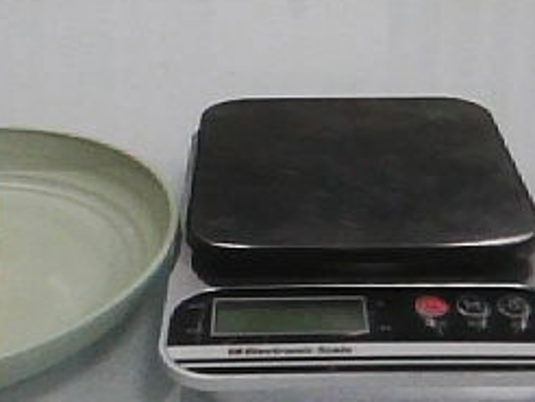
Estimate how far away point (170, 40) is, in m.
0.74
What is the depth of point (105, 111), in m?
0.62
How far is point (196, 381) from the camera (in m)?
0.35
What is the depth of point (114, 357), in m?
0.40
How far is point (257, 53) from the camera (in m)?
0.71
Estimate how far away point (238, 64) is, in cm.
69.5
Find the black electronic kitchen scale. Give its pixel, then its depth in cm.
(357, 248), 39.4 cm
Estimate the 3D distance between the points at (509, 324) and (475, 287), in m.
0.02
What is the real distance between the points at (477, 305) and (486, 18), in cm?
42.6
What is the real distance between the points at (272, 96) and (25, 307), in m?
0.27
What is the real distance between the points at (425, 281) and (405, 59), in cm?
32.4
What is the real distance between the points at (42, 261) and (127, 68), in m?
0.26
